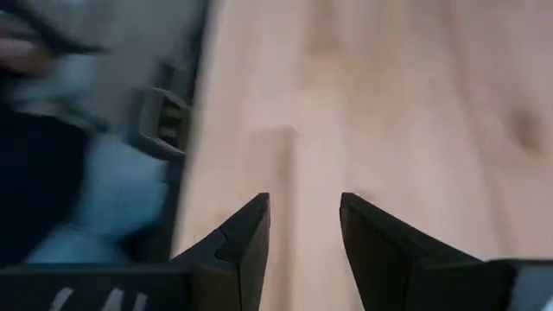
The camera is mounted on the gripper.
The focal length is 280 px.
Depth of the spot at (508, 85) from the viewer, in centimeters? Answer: 19.1 centimeters.
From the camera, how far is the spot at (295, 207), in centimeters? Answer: Its depth is about 20.3 centimeters.
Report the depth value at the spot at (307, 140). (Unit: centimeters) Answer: The camera is 22.0 centimeters from the spot at (307, 140).
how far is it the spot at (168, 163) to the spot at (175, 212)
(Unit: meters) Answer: 0.045 meters or so.
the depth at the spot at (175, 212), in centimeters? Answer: Looks like 23.0 centimeters.
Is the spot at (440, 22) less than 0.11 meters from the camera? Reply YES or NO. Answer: NO
